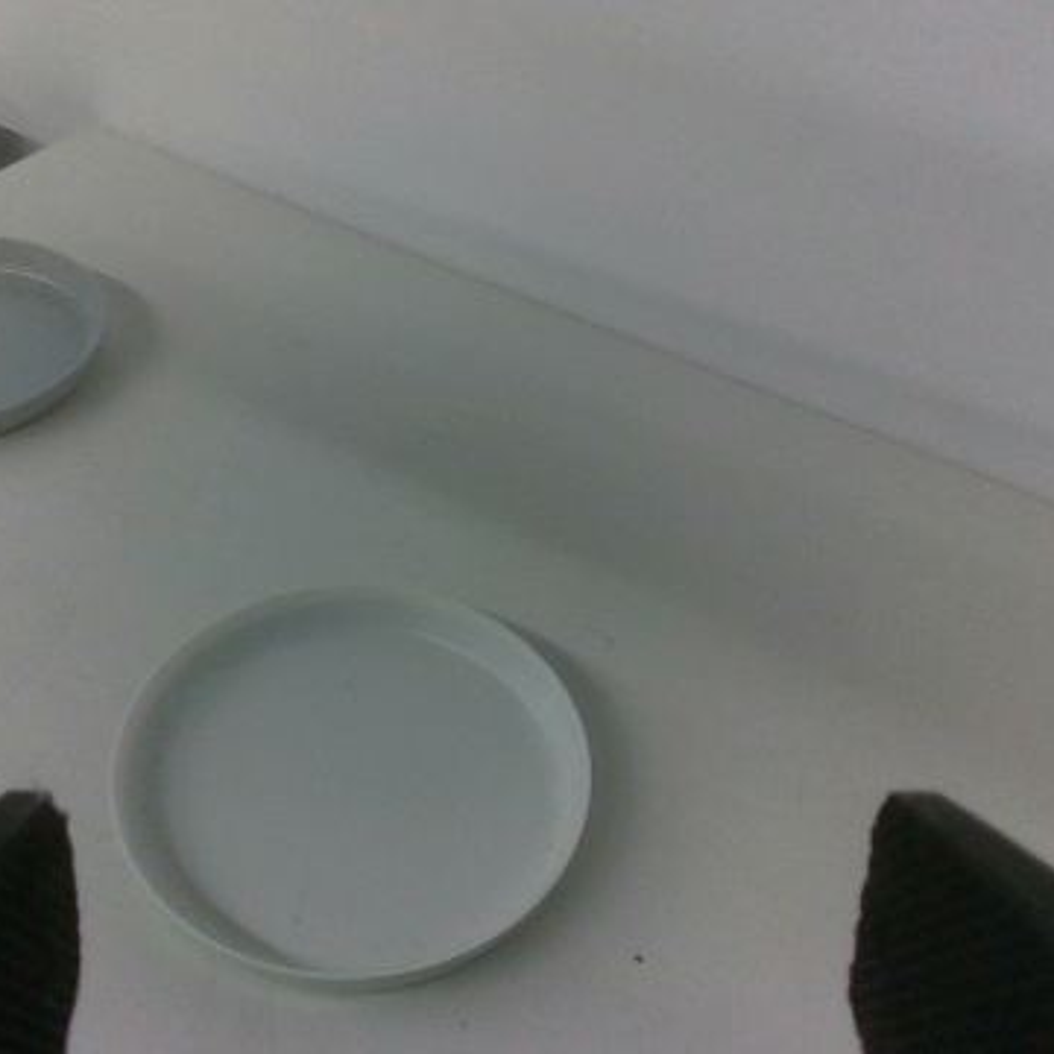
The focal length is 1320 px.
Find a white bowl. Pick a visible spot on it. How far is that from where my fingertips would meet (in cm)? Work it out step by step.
Where the fingertips would meet: at (466, 890), depth ≈ 11.9 cm
White bowl: at (355, 777), depth ≈ 52.6 cm
Forward = object depth - fingertip depth = 52.6 - 11.9 = 40.7 cm
Right of the fingertips ≈ -1.9 cm
Down from the fingertips ≈ 6.5 cm
Total distance = √(forward² + right² + down²) = √(40.7² + (-1.9)² + 6.5²) = 41.3 cm
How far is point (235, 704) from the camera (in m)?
0.55
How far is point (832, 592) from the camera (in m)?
0.61
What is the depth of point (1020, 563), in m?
0.63
